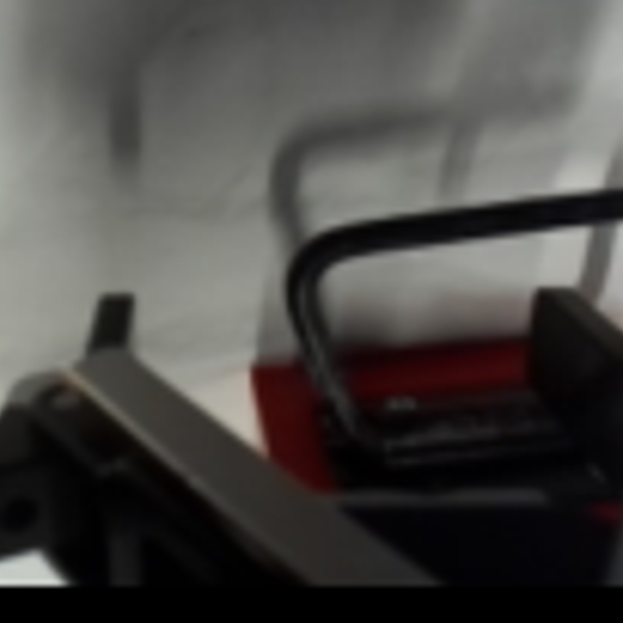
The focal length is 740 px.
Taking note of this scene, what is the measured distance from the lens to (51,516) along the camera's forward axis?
10.5 centimetres

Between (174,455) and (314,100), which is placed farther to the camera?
(314,100)

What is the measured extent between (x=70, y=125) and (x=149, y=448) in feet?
0.398

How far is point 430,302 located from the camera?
0.772 ft

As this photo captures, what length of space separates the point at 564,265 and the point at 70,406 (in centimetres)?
17.5

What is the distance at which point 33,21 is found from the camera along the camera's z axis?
0.170 meters

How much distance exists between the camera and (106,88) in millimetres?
182

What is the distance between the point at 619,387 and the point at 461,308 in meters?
0.112

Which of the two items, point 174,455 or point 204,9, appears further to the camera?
point 204,9

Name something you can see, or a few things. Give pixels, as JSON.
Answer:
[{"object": "black wire handle", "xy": [491, 265]}]

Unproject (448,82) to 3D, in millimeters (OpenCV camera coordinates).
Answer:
(37, -62, 201)

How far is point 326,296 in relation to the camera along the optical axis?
0.227 metres

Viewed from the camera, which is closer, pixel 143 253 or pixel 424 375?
pixel 143 253

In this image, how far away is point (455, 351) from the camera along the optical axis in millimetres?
241

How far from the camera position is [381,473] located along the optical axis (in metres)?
0.203

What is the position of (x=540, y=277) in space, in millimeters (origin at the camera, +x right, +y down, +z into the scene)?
(68, -11, 239)

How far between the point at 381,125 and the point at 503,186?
0.137ft

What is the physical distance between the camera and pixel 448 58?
19.8cm
